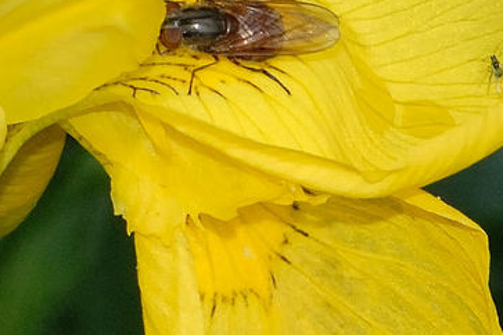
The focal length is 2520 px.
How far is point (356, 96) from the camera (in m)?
0.152
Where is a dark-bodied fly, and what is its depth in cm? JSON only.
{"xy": [248, 26], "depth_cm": 15.2}
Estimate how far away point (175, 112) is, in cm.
15.0
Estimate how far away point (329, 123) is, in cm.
15.0
